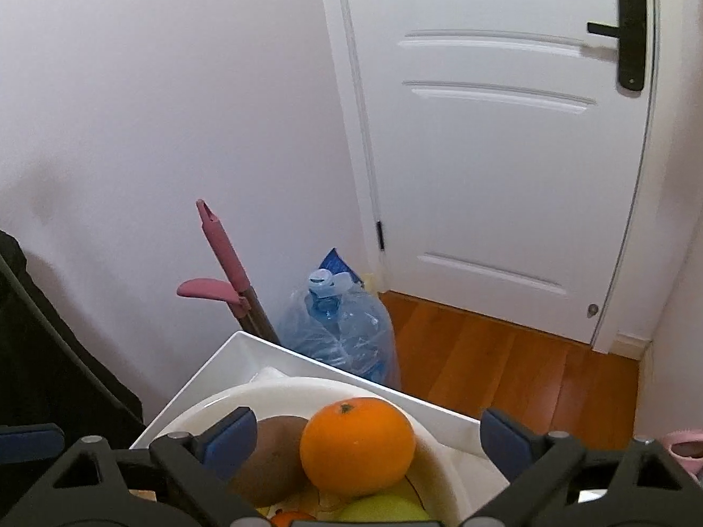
line length the orange @ x=357, y=446 to the kiwi @ x=269, y=462 (cm) ... 6
true width of the orange @ x=357, y=446 (cm) ... 6
the kiwi @ x=269, y=462 camera distance (cm) ... 20
the orange @ x=357, y=446 z-depth (cm) ... 17
